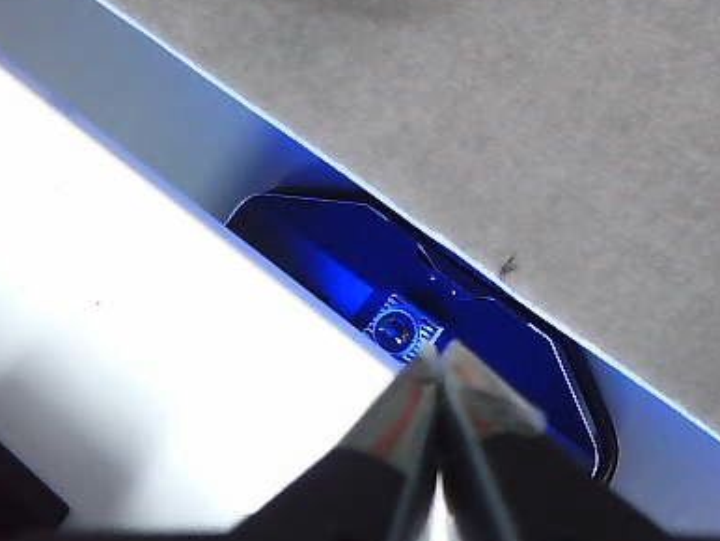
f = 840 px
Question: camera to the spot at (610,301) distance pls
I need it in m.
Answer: ~0.312 m

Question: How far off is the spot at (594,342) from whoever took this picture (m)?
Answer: ~0.314 m

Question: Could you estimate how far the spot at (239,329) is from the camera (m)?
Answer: ~0.356 m

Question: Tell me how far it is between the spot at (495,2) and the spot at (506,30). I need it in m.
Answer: ~0.013 m

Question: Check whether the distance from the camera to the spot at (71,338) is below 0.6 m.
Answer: Yes

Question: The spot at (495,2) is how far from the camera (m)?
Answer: ~0.327 m

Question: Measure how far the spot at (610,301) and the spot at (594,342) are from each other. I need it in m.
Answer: ~0.017 m

